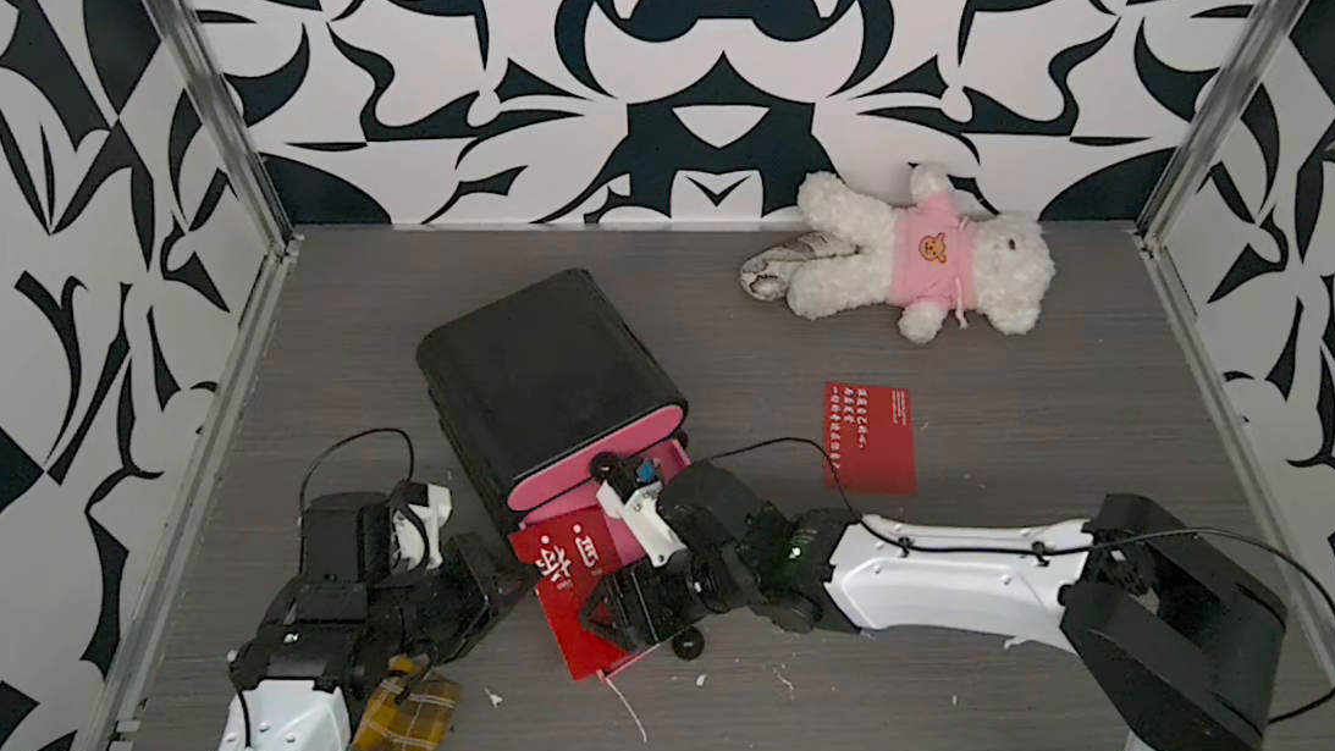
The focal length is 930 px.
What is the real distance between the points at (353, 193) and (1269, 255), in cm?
111.7
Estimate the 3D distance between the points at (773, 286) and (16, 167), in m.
0.766
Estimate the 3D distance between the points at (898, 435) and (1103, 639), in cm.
57.2
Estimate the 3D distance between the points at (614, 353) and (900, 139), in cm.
50.9
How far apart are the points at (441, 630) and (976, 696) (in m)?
0.493
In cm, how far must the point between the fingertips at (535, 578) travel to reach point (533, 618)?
3.5
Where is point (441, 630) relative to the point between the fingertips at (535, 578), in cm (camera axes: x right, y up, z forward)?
-5.7, -1.1, -10.7
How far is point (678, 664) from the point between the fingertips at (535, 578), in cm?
15.7
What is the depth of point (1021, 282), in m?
1.078
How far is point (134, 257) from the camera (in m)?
0.975
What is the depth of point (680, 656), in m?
0.844
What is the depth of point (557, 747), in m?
0.829
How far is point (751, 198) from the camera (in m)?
1.239
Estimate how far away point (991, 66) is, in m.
1.092
